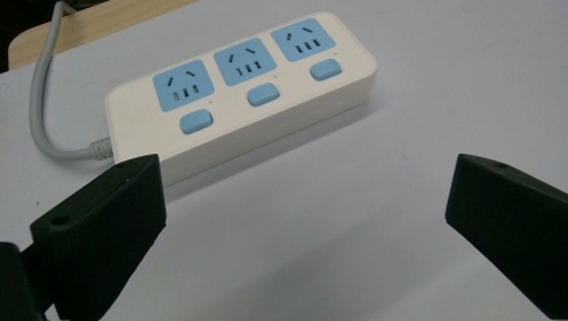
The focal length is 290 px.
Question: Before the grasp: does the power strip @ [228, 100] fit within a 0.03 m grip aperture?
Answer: no

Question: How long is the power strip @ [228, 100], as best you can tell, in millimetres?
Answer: 162 mm

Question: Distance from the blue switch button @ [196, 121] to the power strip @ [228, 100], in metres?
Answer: 0.023 m

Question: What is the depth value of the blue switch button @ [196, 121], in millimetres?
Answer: 165 mm

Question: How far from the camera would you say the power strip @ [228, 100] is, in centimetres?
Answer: 17.3 cm

